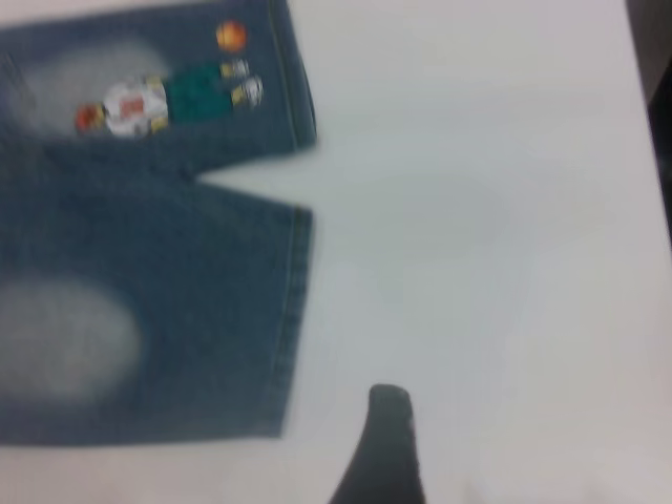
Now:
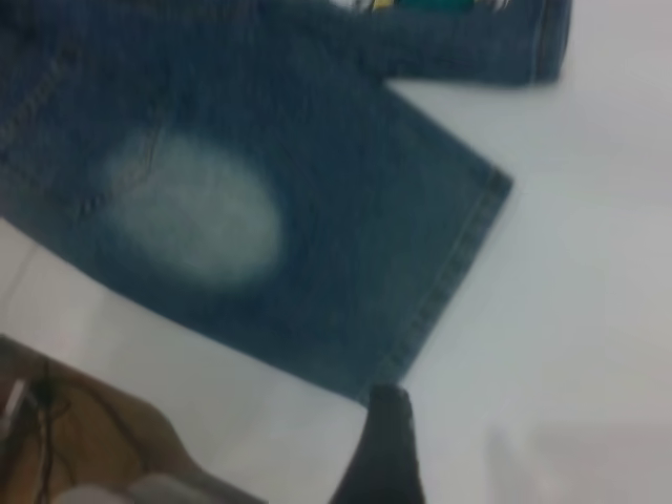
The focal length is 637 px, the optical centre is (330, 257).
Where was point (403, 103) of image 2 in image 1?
[204, 194]
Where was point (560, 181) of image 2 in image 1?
[343, 212]
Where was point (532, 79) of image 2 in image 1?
[295, 146]
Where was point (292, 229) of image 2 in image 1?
[143, 325]
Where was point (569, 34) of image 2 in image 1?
[311, 106]
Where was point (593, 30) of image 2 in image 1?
[328, 99]
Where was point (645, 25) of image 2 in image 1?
[362, 84]
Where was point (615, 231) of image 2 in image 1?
[395, 235]
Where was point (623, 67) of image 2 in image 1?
[357, 118]
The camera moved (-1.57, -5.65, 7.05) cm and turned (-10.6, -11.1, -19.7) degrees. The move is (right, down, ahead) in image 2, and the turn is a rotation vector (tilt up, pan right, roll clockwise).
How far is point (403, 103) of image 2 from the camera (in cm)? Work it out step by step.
In image 1: (204, 194)
Lens distortion: small
With the camera's turn undone = (204, 194) rotated by (10.6, 11.1, 19.7) degrees = (374, 56)
Parallax in y = 56 - 103 = -47 px
Pixels from centre = 56 - 257 = -201 px
Depth = (focal length × move down - pixels from centre × move ahead) / parallax = (637 × (-5.65) - (-201) × 7.05) / (-47) = (-3599.05 - (-1417.05)) / (-47) = -2182 / (-47) = 46.4 cm
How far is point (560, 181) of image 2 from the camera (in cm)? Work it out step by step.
In image 1: (343, 212)
Lens distortion: small
With the camera's turn undone = (343, 212) rotated by (10.6, 11.1, 19.7) degrees = (505, 119)
Parallax in y = 119 - 181 = -62 px
Pixels from centre = 119 - 257 = -138 px
Depth = (focal length × move down - pixels from centre × move ahead) / parallax = (637 × (-5.65) - (-138) × 7.05) / (-62) = (-3599.05 - (-972.9)) / (-62) = -2626.15 / (-62) = 42.4 cm
